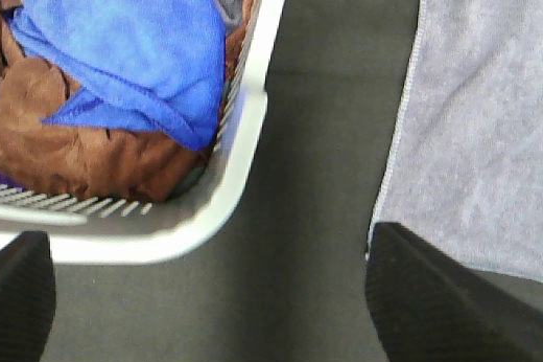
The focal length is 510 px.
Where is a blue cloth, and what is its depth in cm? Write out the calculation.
Location: (131, 36)
Endpoints: (17, 9), (223, 48)
Apparent size = √((223 − 17)² + (48 − 9)²) = 210 px
Physical size ≈ 15.6 cm
Distance from the camera = focal length × physical size / apparent size = 510 × 15.6 / 210 = 37.9 cm
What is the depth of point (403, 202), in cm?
40.1
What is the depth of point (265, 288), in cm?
39.8
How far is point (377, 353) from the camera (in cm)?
39.4
